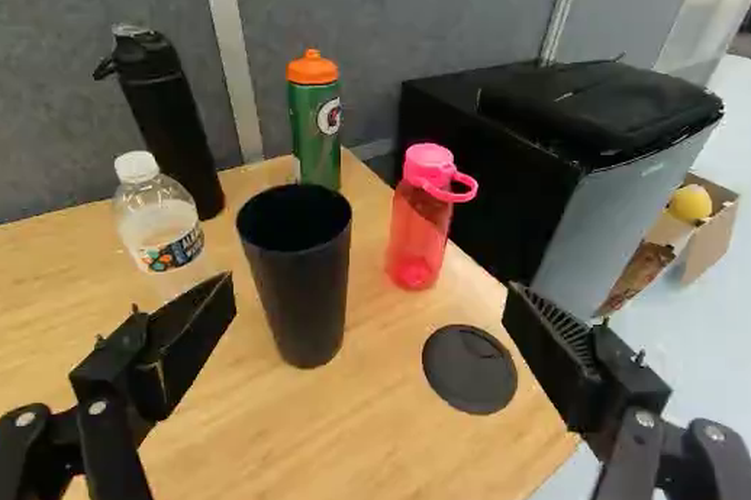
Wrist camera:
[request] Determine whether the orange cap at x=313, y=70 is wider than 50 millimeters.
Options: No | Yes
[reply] Yes
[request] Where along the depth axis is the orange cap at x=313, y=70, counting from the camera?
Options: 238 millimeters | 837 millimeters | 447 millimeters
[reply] 447 millimeters
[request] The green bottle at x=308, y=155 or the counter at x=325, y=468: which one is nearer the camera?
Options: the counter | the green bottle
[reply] the counter
